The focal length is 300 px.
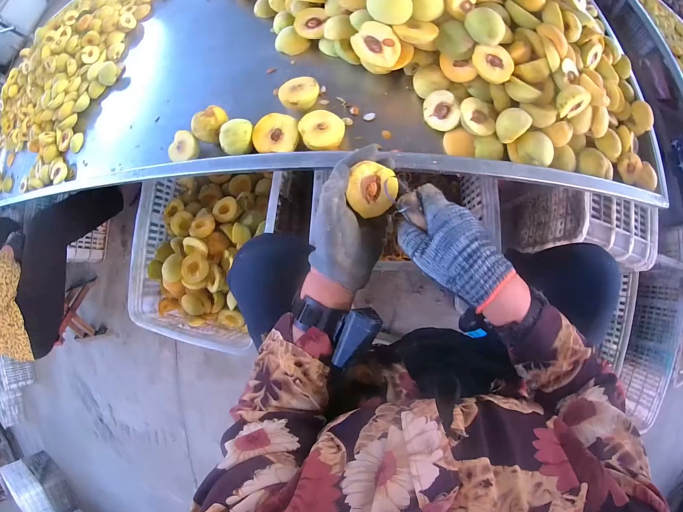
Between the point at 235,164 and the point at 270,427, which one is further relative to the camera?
the point at 235,164

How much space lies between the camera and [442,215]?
0.273 meters

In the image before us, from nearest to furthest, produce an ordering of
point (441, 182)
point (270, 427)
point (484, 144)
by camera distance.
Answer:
point (270, 427) → point (484, 144) → point (441, 182)

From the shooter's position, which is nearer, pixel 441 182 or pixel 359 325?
pixel 359 325

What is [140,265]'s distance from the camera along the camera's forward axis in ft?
1.975

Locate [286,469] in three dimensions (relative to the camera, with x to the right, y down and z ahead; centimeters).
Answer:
(-4.5, 18.6, 21.0)

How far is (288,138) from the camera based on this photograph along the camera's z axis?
0.395 m

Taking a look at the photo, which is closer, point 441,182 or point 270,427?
point 270,427

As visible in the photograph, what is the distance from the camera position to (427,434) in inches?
8.23

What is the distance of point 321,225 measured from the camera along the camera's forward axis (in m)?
0.300

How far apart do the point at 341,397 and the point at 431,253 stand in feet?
0.705

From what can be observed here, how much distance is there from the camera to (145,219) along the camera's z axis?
0.604 m

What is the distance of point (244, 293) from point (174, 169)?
0.225m

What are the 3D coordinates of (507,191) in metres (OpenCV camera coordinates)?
(0.483, -0.184, 0.761)

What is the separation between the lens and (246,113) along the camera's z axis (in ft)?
1.464

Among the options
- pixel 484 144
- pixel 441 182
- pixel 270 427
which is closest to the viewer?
pixel 270 427

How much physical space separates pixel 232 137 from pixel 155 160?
0.203m

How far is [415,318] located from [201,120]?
672 millimetres

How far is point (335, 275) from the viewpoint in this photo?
30.2 centimetres

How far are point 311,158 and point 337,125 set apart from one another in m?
0.062

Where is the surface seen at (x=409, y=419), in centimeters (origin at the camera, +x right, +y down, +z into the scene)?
(6.2, 14.5, 23.5)

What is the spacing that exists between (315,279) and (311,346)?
73 millimetres

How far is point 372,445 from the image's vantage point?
222 mm
